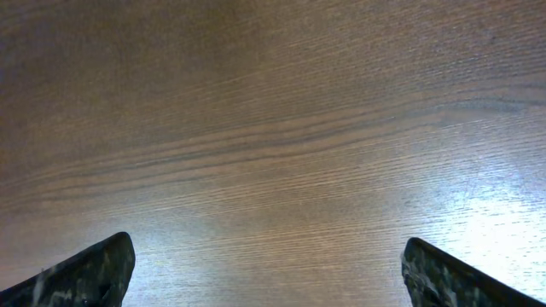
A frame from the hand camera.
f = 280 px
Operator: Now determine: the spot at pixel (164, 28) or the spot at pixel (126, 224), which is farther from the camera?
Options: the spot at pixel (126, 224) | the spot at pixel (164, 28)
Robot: the spot at pixel (126, 224)
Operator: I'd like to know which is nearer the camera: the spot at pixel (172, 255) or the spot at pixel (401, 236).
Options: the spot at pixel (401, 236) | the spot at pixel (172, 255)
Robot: the spot at pixel (401, 236)
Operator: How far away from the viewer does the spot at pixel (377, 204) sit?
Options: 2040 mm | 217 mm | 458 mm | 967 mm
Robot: 217 mm
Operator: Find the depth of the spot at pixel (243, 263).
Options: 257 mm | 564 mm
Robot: 257 mm
